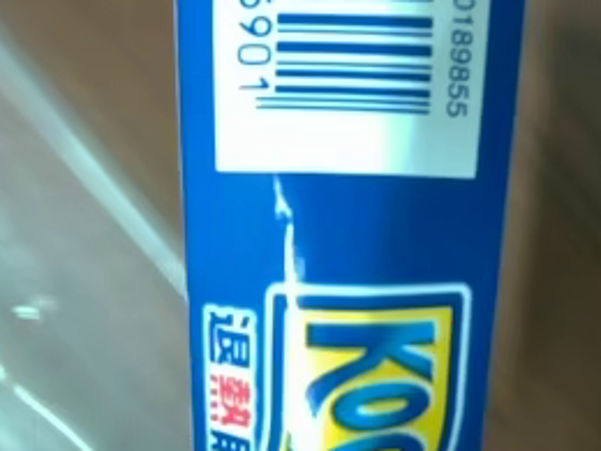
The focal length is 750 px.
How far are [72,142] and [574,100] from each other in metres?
0.23

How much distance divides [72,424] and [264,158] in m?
0.31

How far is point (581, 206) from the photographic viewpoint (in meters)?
0.35

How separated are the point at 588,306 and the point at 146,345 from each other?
0.20 m

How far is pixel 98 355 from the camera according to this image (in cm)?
33.0

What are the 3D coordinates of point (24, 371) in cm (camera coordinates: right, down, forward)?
(-11.9, 6.3, 32.7)

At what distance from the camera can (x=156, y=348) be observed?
0.33 meters

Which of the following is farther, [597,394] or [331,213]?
[597,394]

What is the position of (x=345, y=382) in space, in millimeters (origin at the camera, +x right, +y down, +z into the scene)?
(3, 11, 51)

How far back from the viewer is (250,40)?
4.9cm

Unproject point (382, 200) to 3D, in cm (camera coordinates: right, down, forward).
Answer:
(0.6, -0.2, 5.0)

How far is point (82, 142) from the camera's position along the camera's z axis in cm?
33.3

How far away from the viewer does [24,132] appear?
1.088 ft

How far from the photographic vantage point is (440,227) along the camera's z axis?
5.1cm

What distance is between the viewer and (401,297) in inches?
2.00

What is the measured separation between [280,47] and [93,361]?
0.994 feet

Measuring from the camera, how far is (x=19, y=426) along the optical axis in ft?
1.07

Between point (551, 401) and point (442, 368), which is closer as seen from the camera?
point (442, 368)

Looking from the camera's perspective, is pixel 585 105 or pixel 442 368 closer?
pixel 442 368
